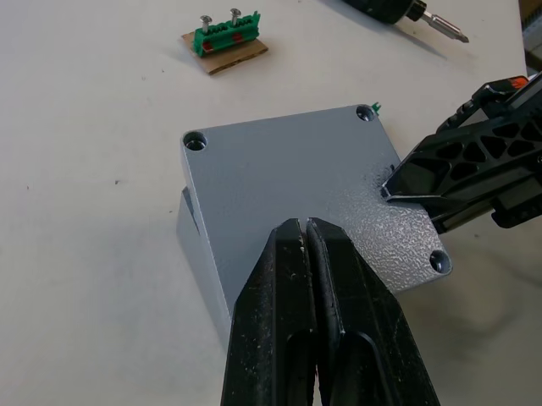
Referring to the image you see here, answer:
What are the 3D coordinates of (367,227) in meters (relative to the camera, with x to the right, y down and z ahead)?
(0.034, 0.009, 0.115)

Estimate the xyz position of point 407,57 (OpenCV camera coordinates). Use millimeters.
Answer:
(116, -123, 280)

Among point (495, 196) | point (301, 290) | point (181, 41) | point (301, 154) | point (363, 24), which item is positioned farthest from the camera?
point (363, 24)

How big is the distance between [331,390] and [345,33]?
0.269 metres

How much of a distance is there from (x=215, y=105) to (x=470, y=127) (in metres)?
0.132

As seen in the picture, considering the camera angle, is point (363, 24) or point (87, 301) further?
point (363, 24)

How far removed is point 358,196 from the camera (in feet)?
0.395

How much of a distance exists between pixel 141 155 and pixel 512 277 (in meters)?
0.235

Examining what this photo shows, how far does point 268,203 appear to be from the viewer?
4.35 inches

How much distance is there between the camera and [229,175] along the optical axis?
112mm

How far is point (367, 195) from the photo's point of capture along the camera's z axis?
0.121m

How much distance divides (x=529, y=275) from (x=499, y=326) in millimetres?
50

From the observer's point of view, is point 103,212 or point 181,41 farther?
point 181,41

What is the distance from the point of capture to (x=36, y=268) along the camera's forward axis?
0.434 feet

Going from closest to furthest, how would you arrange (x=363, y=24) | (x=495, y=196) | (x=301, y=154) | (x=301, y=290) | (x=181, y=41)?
(x=301, y=290) < (x=301, y=154) < (x=495, y=196) < (x=181, y=41) < (x=363, y=24)

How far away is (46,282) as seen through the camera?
5.17 inches

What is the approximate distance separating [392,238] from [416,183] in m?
0.027

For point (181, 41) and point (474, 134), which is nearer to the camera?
point (474, 134)

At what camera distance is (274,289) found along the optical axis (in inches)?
2.57

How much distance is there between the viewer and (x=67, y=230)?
0.464 feet

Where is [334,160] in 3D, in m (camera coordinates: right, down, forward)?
(0.024, -0.016, 0.125)

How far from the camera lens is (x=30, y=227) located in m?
0.137

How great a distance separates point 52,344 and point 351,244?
0.394 feet
